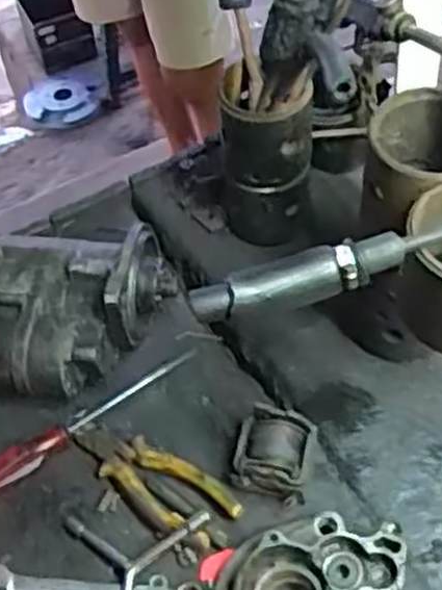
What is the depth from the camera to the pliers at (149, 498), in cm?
64.0
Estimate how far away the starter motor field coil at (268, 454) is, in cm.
62.8
